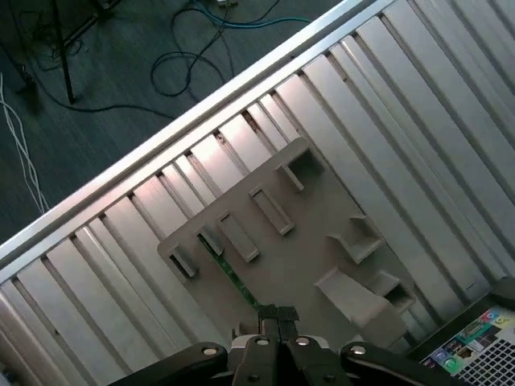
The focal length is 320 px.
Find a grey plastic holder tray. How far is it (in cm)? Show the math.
Pixel: (286, 239)
Opposite edges: (226, 330), (370, 221)
Apparent span = √((370 - 226)² + (330 - 221)²) = 181 px
True span ≈ 19.5 cm
Depth = focal length × true span / apparent span = 320 × 19.5 / 181 = 34.5 cm
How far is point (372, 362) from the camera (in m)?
0.10
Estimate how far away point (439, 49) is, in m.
0.37
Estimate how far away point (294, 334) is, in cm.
12.9
